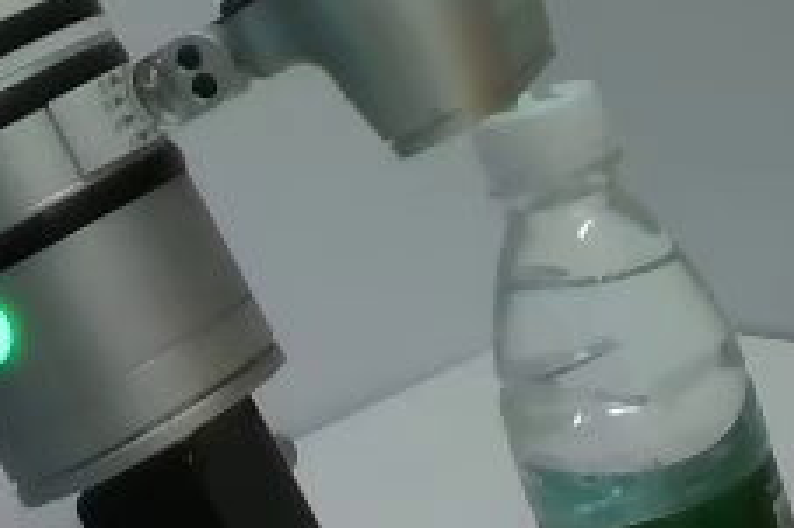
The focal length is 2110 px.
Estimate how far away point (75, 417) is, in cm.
39.8
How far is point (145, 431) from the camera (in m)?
0.399
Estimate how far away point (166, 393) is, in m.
0.401
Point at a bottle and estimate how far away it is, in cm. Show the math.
Location: (631, 414)
Edge pixels: (528, 503), (766, 429)
Size in pixels = sqrt((766 - 528)^2 + (503 - 429)^2) = 249 px
Actual size ≈ 5.8 cm
Distance from the camera = focal length * actual size / size in pixels = 2110 * 5.8 / 249 = 49.1 cm
